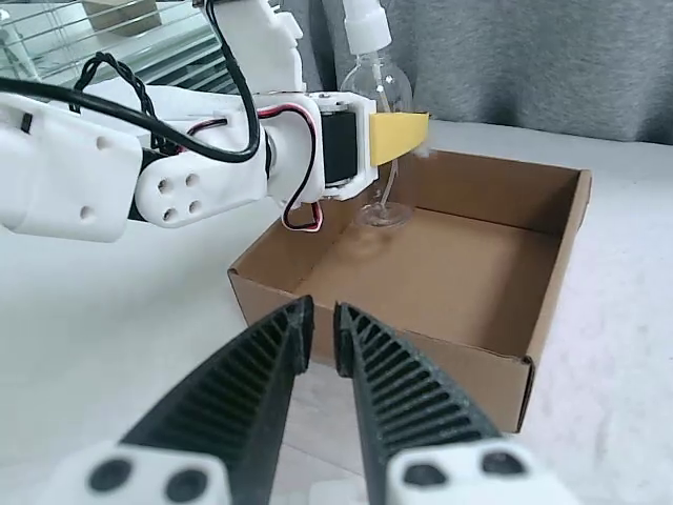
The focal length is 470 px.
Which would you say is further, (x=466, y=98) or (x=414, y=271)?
(x=466, y=98)

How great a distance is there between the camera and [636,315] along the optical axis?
0.283 meters

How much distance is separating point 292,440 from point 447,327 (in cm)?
11.2

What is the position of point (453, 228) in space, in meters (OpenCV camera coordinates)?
(0.083, -0.018, 0.361)

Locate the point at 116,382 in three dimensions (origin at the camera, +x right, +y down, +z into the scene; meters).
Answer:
(-0.138, 0.078, 0.286)

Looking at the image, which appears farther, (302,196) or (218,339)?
(218,339)

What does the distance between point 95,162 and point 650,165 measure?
430 millimetres

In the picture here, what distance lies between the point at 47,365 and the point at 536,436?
0.959ft

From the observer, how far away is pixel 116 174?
15.3 centimetres

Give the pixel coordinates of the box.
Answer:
(442, 364)

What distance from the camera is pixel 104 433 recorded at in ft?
0.854

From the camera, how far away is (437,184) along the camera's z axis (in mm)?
360

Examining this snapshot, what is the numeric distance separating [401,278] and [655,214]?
20.4 centimetres

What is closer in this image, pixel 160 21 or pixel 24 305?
pixel 24 305

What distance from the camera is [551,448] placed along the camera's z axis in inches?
8.80

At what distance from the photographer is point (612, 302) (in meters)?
0.293

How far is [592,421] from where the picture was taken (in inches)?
9.16

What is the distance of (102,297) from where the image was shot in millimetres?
349
